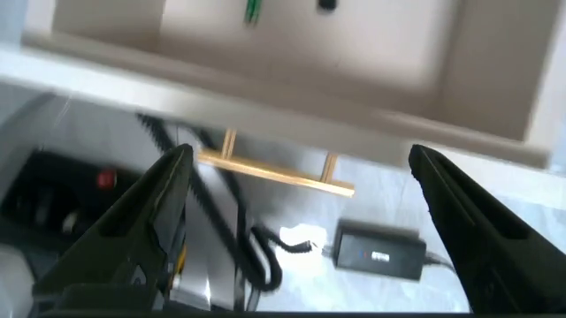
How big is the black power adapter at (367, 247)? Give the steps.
Actual size ≈ 22.8 cm
Endpoints: (334, 242), (425, 257)
Apparent size = √((425 − 334)² + (257 − 242)²) = 92 px
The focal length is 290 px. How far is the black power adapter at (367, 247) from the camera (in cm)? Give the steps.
Depth = focal length × actual size / apparent size = 290 × 22.8 / 92 = 71.9 cm
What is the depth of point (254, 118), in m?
0.17
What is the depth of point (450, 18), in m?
0.33
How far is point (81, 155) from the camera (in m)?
0.47
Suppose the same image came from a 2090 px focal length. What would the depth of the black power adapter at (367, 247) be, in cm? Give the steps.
Depth = focal length × actual size / apparent size = 2090 × 22.8 / 92 = 518.0 cm
